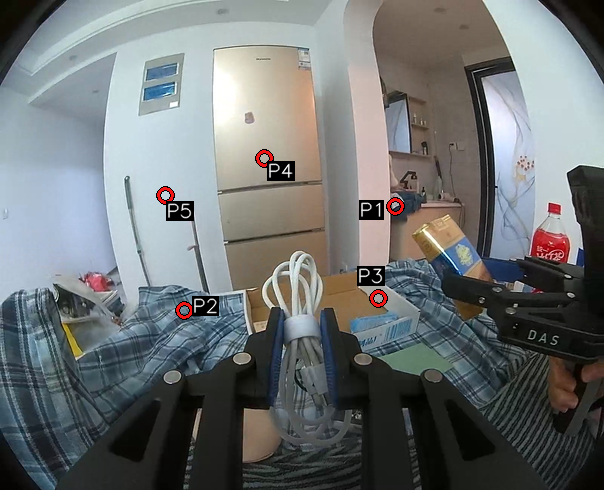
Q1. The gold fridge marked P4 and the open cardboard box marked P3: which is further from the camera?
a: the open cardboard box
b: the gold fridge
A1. b: the gold fridge

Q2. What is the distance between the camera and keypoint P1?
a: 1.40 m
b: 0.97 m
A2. a: 1.40 m

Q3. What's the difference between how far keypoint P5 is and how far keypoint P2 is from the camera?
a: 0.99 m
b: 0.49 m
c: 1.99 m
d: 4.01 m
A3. a: 0.99 m

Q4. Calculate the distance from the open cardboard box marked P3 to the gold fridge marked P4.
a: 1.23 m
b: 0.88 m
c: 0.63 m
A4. b: 0.88 m

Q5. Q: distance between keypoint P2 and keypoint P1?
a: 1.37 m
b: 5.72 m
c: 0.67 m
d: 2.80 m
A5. a: 1.37 m

